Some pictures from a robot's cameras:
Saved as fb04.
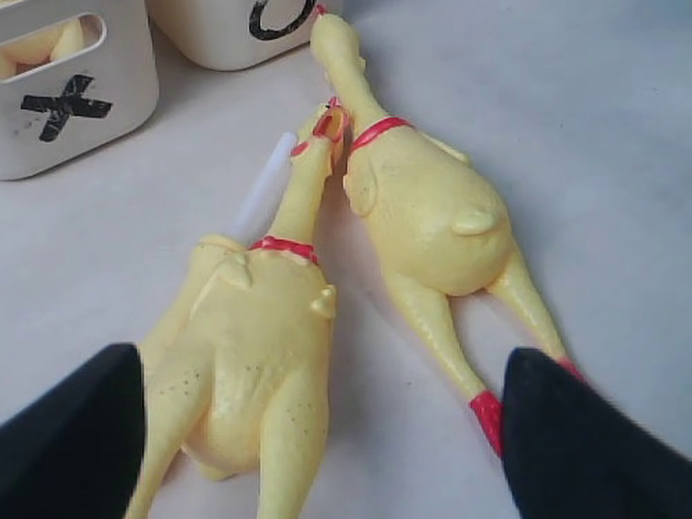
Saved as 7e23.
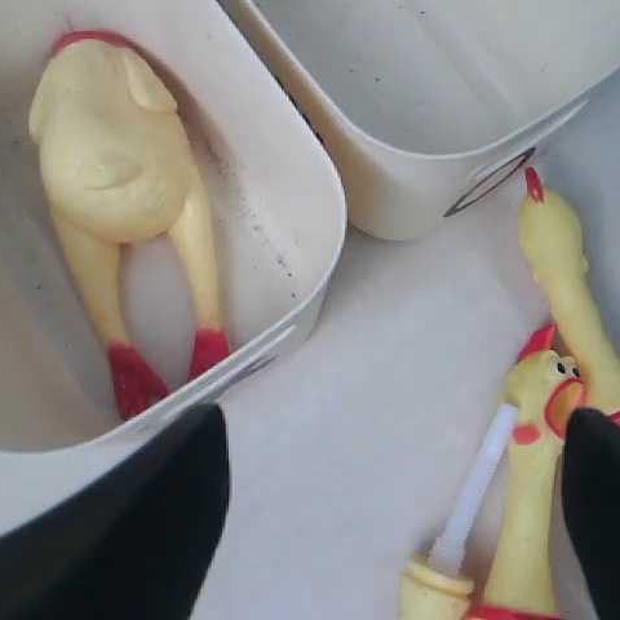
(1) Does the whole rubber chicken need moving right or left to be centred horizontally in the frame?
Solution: right
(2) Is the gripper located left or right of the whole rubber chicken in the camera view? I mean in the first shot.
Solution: right
